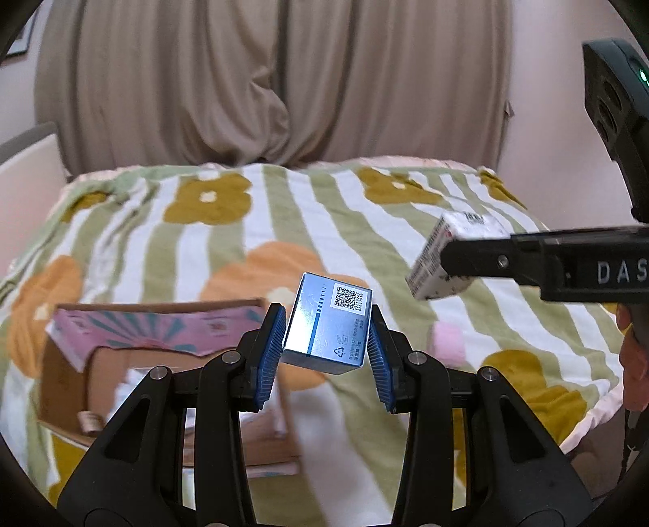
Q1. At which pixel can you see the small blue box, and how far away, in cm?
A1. (327, 329), 9cm

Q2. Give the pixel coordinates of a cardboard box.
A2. (142, 357)

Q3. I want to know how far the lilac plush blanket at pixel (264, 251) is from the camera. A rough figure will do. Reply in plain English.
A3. The camera can't see the lilac plush blanket from here.

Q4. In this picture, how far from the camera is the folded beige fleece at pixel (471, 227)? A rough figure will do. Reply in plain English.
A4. I don't see a folded beige fleece.

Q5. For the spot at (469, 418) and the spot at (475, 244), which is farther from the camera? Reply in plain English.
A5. the spot at (475, 244)

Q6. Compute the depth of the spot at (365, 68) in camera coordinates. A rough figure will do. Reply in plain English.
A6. Around 77cm.

